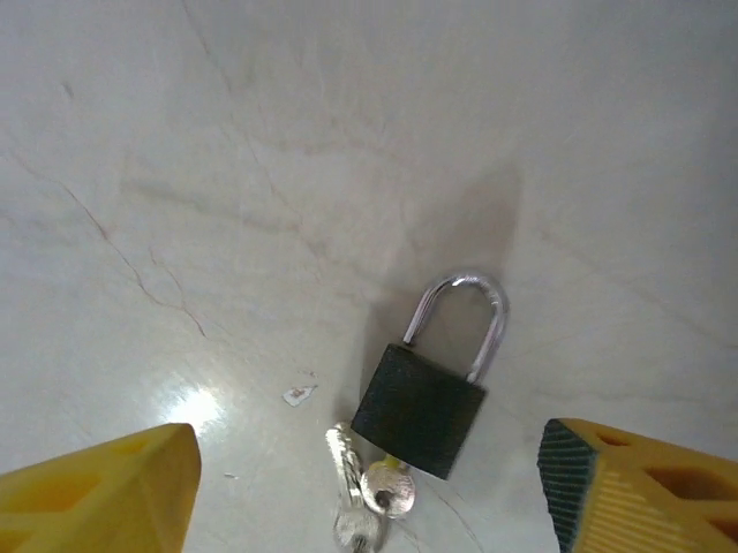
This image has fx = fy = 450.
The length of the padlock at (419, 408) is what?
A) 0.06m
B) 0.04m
A
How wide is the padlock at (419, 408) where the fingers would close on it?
0.03m.
